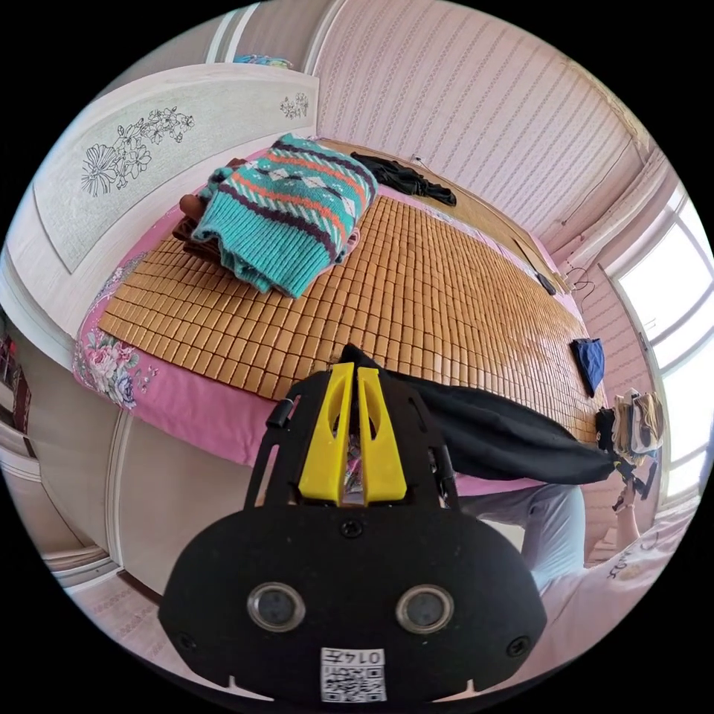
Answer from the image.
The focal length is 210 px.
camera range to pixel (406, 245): 61.1 centimeters.
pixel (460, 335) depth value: 50.8 centimeters.
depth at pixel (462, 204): 107.8 centimeters.
